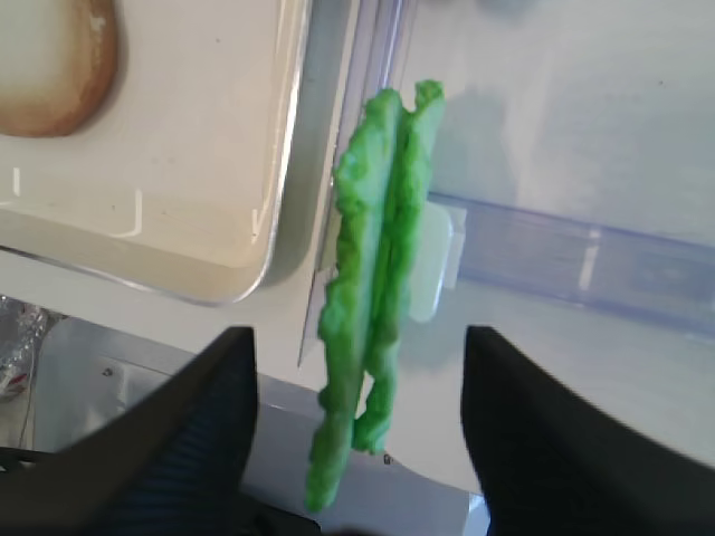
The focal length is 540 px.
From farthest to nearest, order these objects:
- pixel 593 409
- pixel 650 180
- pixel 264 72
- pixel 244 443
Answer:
pixel 264 72, pixel 650 180, pixel 244 443, pixel 593 409

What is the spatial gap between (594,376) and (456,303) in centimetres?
6.3

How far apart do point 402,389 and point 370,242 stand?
0.143 metres

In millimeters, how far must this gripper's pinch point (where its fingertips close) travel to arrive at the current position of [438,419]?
139

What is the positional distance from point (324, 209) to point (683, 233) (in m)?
0.142

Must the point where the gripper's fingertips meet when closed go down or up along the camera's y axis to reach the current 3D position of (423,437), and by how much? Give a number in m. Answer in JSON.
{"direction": "down", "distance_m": 0.052}

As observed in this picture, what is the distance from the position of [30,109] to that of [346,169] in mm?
197

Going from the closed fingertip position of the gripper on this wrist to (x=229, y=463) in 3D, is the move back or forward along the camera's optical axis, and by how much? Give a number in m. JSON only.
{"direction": "back", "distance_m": 0.018}

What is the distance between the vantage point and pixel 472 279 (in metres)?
0.230

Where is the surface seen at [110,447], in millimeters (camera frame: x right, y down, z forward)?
(-33, 26, 72)

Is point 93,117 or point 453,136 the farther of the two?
point 93,117

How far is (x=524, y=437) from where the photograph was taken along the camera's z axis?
0.083 m

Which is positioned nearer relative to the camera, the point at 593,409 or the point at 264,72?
the point at 593,409

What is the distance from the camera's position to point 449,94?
218mm

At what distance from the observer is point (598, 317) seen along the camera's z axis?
0.221 meters

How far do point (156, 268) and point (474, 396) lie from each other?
0.180 meters

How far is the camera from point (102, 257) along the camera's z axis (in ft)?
0.823

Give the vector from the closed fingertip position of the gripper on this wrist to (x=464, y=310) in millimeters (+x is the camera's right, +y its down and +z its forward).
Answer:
(44, -7, 114)

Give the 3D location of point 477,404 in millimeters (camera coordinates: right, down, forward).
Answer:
(23, 30, 108)

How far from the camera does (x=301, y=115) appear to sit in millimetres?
234

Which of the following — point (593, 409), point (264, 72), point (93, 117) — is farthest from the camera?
point (93, 117)

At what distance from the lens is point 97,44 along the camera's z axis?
0.765ft

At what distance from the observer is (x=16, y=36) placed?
24.1 centimetres

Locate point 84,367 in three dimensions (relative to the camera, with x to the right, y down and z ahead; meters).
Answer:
(-0.283, 0.120, 0.564)

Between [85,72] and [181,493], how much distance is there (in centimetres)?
21.5

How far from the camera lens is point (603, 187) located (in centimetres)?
21.1

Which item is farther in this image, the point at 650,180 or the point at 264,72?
the point at 264,72
